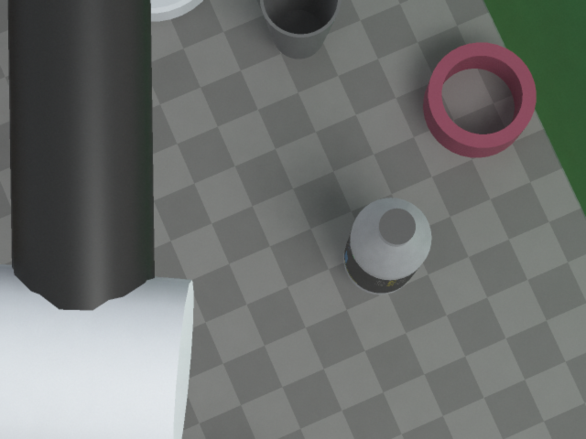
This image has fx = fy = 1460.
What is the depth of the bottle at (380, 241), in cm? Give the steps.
True span ~ 6.6 cm
Edge pixels: (354, 222), (417, 269)
Apparent span = sqrt((417 - 354)**2 + (269 - 222)**2) = 79 px
Depth = focal length * true span / apparent span = 1460 * 6.6 / 79 = 122.0 cm
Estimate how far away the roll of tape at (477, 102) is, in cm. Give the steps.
True span ~ 10.9 cm
Edge pixels: (453, 152), (505, 48)
Apparent span = sqrt((505 - 453)**2 + (152 - 48)**2) = 116 px
Depth = focal length * true span / apparent span = 1460 * 10.9 / 116 = 137.2 cm
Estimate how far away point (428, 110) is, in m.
1.376
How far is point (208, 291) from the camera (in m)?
1.386
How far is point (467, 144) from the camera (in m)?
1.361
